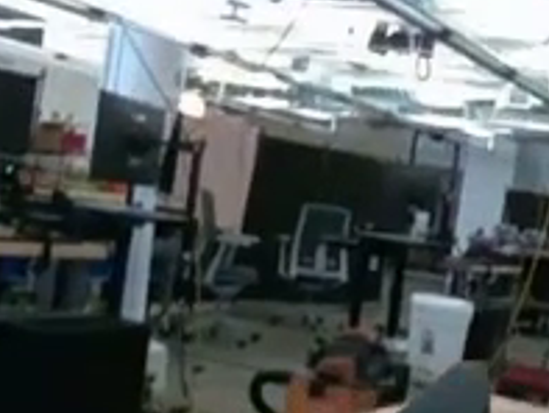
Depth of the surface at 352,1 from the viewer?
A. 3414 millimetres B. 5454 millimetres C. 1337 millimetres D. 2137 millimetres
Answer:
B
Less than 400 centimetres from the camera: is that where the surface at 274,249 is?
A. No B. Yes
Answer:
A
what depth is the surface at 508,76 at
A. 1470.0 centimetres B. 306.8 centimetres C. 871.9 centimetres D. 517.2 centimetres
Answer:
D
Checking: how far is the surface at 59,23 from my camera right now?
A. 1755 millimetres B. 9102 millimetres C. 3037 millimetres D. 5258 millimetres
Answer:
D
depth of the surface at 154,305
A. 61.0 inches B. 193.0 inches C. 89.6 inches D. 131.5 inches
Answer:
B
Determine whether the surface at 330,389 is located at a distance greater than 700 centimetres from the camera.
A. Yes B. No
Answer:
B
